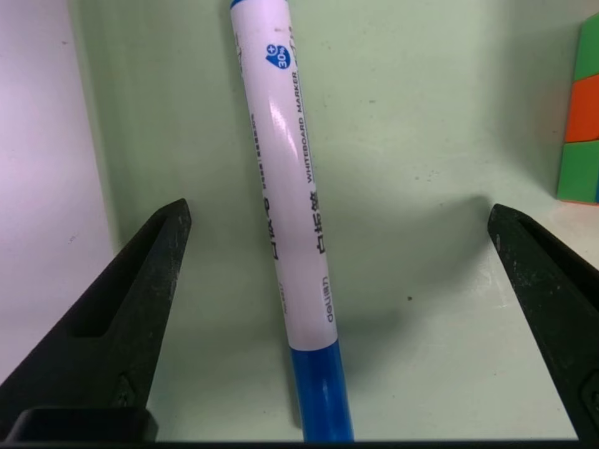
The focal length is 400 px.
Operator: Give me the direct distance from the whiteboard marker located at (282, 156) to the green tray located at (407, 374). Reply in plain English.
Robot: roughly 3.4 inches
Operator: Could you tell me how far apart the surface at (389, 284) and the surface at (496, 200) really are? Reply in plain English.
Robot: It's about 1.7 inches.
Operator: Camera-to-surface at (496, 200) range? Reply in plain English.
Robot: It's about 5.1 inches away.
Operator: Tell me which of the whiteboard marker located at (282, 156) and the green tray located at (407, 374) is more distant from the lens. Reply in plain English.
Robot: That would be the green tray.
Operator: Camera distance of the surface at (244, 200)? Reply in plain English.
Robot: That's 5.1 inches.
